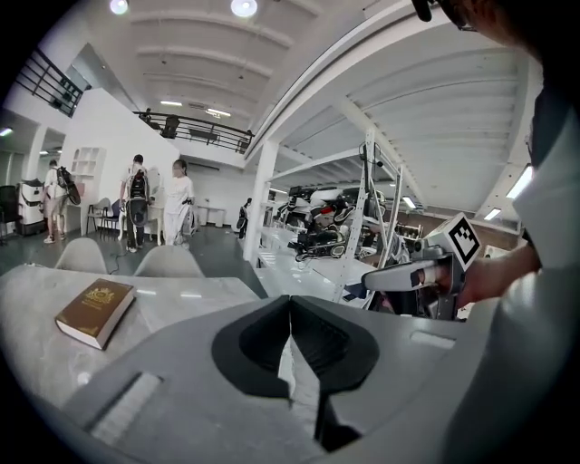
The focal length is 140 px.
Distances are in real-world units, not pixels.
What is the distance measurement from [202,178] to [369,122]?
5590 mm

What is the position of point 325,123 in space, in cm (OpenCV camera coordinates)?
(61.3, -175.9, 191.0)

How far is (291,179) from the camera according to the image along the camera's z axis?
6.487 feet

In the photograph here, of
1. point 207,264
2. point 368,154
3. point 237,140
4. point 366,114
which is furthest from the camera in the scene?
point 237,140

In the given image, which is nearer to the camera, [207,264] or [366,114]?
[366,114]

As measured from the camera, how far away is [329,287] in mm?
1516

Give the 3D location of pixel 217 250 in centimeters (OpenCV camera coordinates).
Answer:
(-162.0, 49.3, 289.9)

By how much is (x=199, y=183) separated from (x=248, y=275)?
4.625 meters

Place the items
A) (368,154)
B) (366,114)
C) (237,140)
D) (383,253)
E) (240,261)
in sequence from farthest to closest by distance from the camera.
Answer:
1. (237,140)
2. (240,261)
3. (366,114)
4. (383,253)
5. (368,154)

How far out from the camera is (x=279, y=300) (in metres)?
0.099

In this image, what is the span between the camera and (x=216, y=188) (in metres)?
5.047

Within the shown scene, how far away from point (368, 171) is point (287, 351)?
906mm

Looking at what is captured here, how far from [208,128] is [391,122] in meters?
5.400

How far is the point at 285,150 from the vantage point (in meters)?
3.022

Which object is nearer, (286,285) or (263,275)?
(286,285)

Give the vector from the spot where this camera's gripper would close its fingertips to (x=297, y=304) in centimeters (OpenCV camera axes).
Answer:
(-0.1, 0.3, -1.5)

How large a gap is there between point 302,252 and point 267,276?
127.2 centimetres

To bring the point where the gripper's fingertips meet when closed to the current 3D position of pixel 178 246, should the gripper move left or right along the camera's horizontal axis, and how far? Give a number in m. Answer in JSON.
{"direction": "left", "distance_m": 0.657}

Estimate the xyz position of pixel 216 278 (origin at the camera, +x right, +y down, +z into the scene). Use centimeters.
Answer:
(-34.1, 23.3, 57.6)

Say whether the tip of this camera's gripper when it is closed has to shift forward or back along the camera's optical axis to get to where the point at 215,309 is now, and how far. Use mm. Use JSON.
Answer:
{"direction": "forward", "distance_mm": 276}

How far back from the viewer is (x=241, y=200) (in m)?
5.613

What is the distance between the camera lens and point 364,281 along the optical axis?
177 mm

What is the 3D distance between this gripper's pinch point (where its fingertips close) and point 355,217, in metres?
0.774

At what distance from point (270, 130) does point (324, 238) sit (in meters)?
2.248

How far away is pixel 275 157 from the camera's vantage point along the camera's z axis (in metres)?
2.481

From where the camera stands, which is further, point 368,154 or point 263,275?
point 263,275

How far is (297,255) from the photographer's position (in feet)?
3.890
